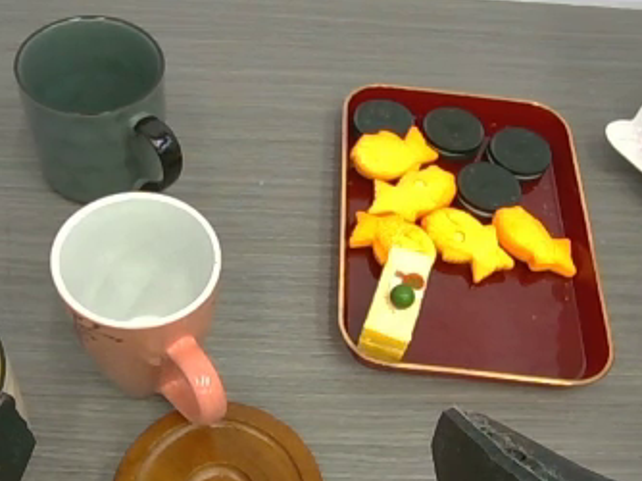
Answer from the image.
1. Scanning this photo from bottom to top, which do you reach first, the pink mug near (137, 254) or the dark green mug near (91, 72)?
The pink mug
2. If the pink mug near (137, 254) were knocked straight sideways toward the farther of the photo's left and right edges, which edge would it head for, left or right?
Right
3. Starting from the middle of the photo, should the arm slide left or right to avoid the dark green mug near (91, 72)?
Right
